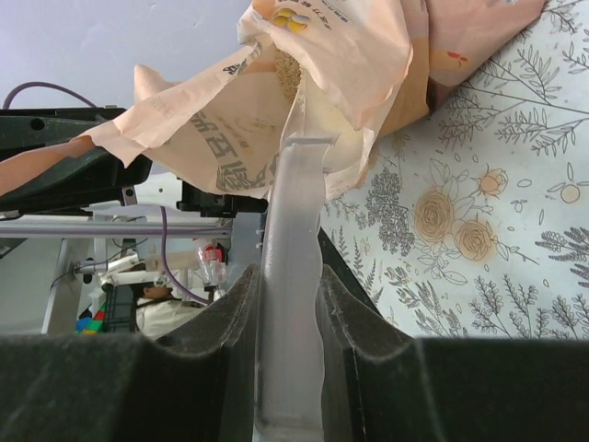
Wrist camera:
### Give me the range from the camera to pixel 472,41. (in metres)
It's 0.214 metres away.

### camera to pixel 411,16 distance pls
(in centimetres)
About 21.4 centimetres from the camera.

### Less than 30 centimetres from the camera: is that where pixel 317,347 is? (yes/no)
yes

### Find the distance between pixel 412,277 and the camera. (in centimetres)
Around 29.1 centimetres.

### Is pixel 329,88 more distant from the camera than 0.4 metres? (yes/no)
no

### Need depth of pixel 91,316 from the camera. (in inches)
Pixel 91,316 sits about 106.8 inches away.

